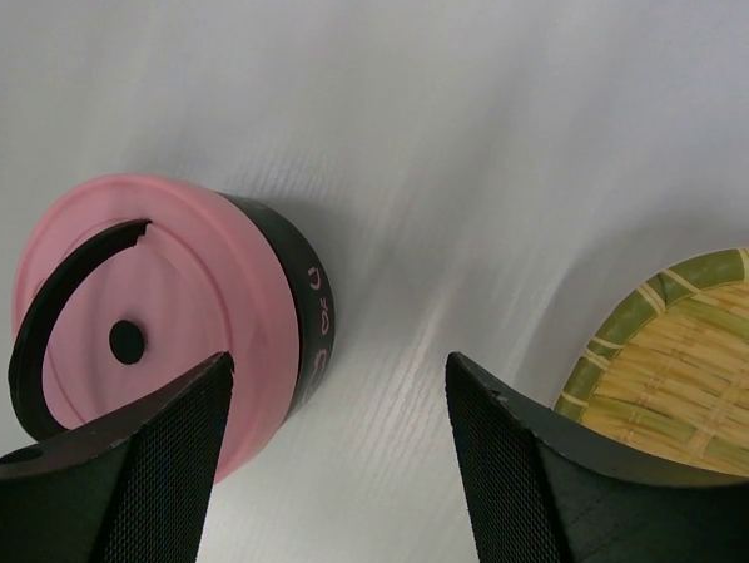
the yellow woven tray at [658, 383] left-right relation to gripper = Right
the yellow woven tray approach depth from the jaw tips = 8 mm
